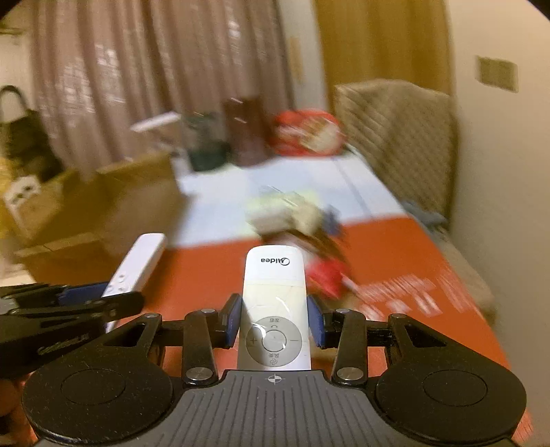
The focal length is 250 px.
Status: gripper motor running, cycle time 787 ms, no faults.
- How far off is the spot at (395, 258) from whoever took this picture (mm)?
- 339 mm.
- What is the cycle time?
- 787 ms
- closest to cam between the surface at (375, 293) and the surface at (490, 252)?
- The surface at (375, 293).
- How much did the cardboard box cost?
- I can't tell the box's price from the photo.
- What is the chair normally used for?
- Sitting on.
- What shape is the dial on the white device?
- The dial is round.
